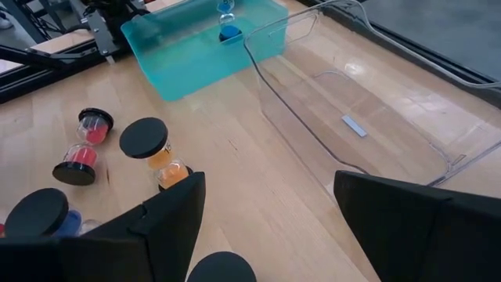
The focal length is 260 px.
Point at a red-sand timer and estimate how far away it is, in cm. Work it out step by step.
Location: (73, 172)
Endpoints: (72, 184), (77, 144)
Size in the image = √((77 - 72)² + (184 - 144)²) = 40 px
True size ≈ 5.2 cm
Distance = focal length · true size / size in the image = 260 · 5.2 / 40 = 33.8 cm
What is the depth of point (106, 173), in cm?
34.7
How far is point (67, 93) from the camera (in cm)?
46.8
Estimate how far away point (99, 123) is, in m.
0.37
